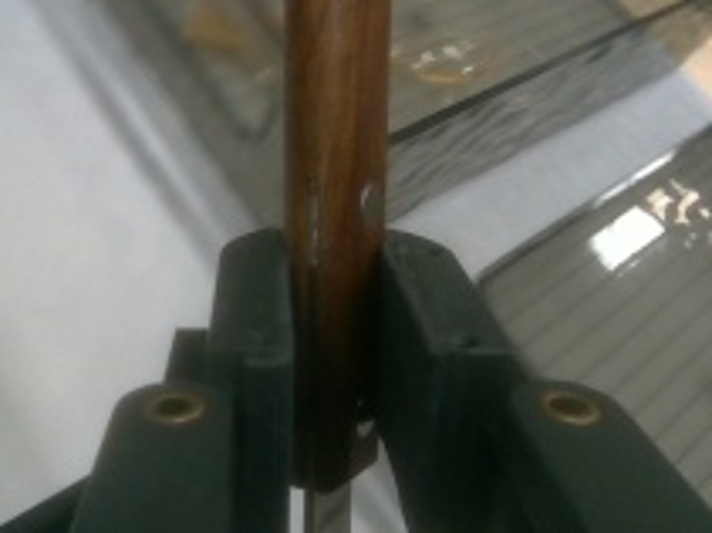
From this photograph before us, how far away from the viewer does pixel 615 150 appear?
0.340 m

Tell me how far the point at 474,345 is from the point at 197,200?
0.188 m

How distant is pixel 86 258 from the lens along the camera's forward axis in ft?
0.736

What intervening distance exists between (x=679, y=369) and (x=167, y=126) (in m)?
0.212

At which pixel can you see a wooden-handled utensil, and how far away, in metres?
[335, 89], 0.085 metres

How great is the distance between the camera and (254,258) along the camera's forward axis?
0.305ft

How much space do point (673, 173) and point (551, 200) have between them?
0.236ft

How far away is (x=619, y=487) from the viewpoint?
61 mm

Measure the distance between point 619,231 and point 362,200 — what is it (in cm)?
25.0

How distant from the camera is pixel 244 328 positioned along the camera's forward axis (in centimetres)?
7.8

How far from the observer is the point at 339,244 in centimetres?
9.0

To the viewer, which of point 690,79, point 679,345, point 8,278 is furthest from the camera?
point 690,79

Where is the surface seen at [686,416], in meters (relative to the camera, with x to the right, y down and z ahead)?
(0.118, 0.054, 0.284)

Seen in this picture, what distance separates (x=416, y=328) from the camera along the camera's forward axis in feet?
0.262

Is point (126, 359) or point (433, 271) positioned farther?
point (126, 359)

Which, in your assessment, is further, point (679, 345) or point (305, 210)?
point (679, 345)

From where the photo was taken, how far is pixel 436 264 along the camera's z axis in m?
0.091

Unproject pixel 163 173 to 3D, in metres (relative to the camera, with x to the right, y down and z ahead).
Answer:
(-0.067, -0.032, 0.249)
